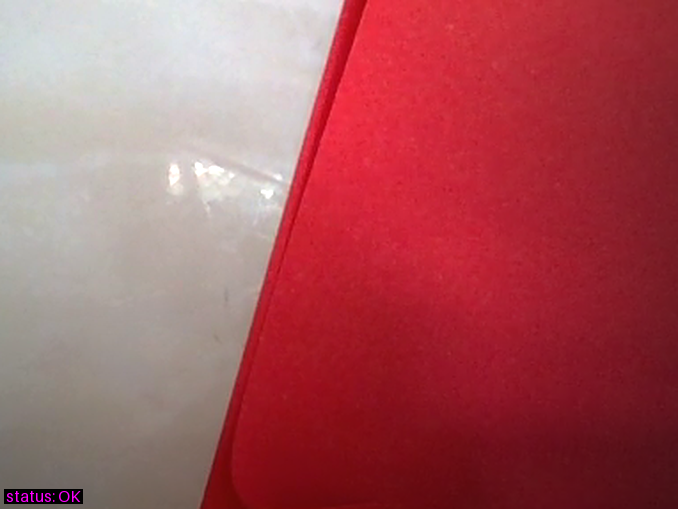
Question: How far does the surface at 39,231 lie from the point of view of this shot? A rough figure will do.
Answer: In this image, the depth of the surface at 39,231 is roughly 7 cm.

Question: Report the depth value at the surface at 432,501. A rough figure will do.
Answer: Looking through the camera, the surface at 432,501 is about 9 cm away.

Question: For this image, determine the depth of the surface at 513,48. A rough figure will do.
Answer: The depth of the surface at 513,48 is 8 cm.

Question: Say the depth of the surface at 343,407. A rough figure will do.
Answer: From the viewpoint of this photo, the surface at 343,407 is 8 cm away.

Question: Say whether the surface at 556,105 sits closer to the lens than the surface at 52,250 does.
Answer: nope

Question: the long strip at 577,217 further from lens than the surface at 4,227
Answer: yep

